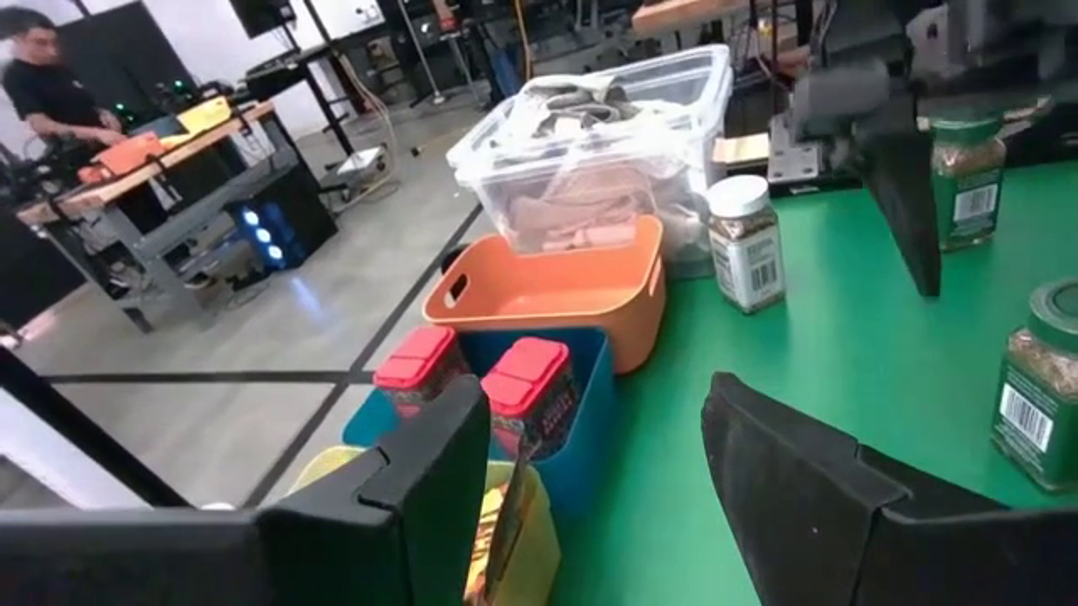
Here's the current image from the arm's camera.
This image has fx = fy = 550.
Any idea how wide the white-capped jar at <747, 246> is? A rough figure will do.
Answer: 0.05 meters.
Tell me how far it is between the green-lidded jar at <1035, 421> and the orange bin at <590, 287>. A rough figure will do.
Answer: 0.35 meters.
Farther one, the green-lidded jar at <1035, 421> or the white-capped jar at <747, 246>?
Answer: The white-capped jar.
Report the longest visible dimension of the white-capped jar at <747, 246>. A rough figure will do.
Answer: 0.11 meters.
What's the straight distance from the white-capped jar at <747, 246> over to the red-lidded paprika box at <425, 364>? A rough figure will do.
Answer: 0.27 meters.
